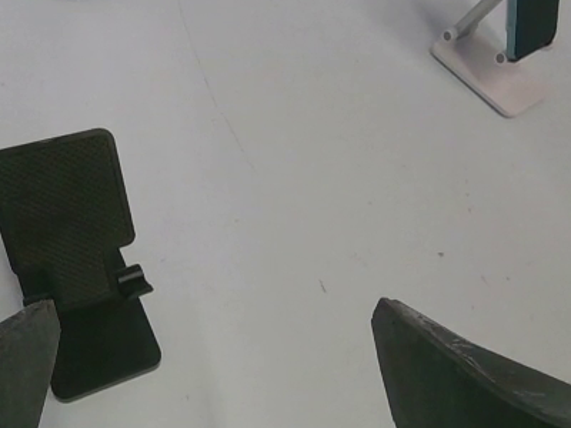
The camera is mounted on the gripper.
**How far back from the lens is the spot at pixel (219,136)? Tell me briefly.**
The estimated depth of the spot at pixel (219,136) from the camera is 47.2 cm.

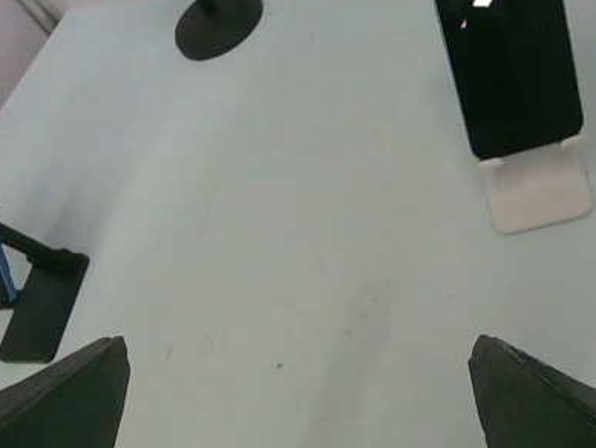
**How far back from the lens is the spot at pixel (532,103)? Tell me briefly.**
The estimated depth of the spot at pixel (532,103) from the camera is 38.0 cm.

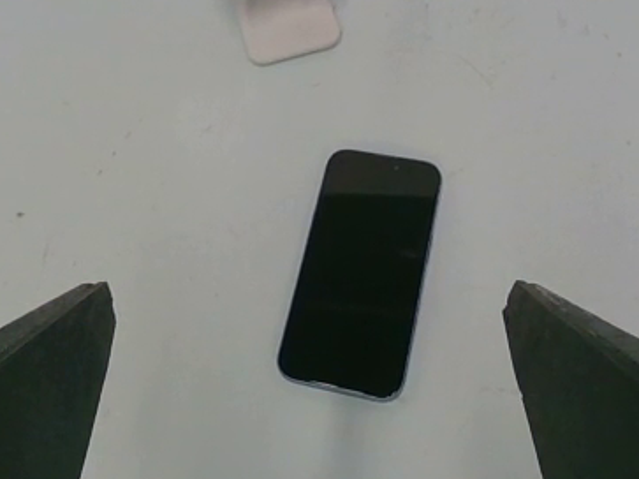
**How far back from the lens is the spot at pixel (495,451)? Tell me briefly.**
The estimated depth of the spot at pixel (495,451) from the camera is 36.0 cm.

